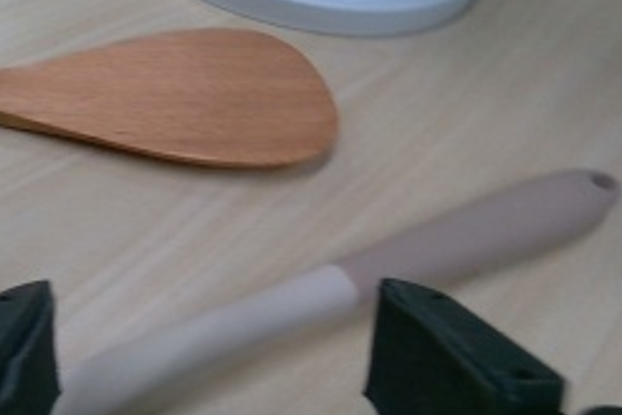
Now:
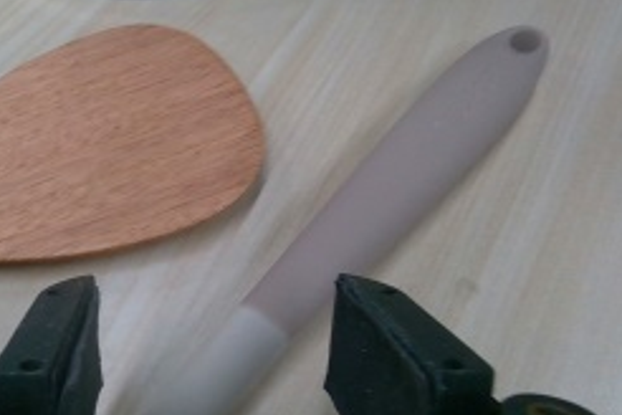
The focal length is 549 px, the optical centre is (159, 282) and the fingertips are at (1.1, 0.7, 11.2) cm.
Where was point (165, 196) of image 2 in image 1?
[257, 140]
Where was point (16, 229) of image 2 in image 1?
[139, 129]
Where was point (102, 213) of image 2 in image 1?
[207, 138]
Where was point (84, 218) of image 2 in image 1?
[193, 137]
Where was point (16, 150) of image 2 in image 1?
[149, 83]
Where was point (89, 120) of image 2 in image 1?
[209, 80]
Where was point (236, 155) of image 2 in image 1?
[316, 130]
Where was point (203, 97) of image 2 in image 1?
[297, 89]
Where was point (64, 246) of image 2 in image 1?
[175, 150]
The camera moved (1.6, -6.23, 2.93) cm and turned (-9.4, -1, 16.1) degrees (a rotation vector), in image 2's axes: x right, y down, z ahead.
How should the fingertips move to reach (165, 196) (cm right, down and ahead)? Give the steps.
Match in image 1: (257, 140)
Lens distortion: small
With the camera's turn undone = (257, 140) rotated by (9.4, 1, -16.1) degrees = (214, 14)
Disparity in y = 14 - 196 = -182 px
Pixels from centre = 14 - 282 = -268 px
Depth = (focal length * move down - pixels from centre * move ahead) / disparity = (549 * (-6.23) - (-268) * 2.93) / (-182) = (-3420.27 - (-785.24)) / (-182) = -2635.03 / (-182) = 14.5 cm
Right of the camera = (x - centre x) * depth / focal length = (165 - 159) * 14.5 / 549 = 0.2 cm
Down from the camera = (y - centre y) * depth / focal length = (196 - 282) * 14.5 / 549 = -2.3 cm
From the fingertips = (right, down, depth) - fingertips = (0.2, -2.3, 14.5) - (1.1, 0.7, 11.2) = (-0.9, -3.0, 3.3) cm
Would the fingertips close on that exact spot? no
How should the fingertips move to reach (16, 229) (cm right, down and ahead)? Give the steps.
Match in image 1: (139, 129)
Lens distortion: small
With the camera's turn undone = (139, 129) rotated by (9.4, 1, -16.1) degrees = (90, 39)
Disparity in y = 39 - 229 = -190 px
Pixels from centre = 39 - 282 = -243 px
Depth = (focal length * move down - pixels from centre * move ahead) / disparity = (549 * (-6.23) - (-243) * 2.93) / (-190) = (-3420.27 - (-711.99)) / (-190) = -2708.28 / (-190) = 14.3 cm
Right of the camera = (x - centre x) * depth / focal length = (16 - 159) * 14.3 / 549 = -3.7 cm
Down from the camera = (y - centre y) * depth / focal length = (229 - 282) * 14.3 / 549 = -1.4 cm
From the fingertips = (right, down, depth) - fingertips = (-3.7, -1.4, 14.3) - (1.1, 0.7, 11.2) = (-4.8, -2.1, 3.1) cm
Would the fingertips close on that exact spot? no
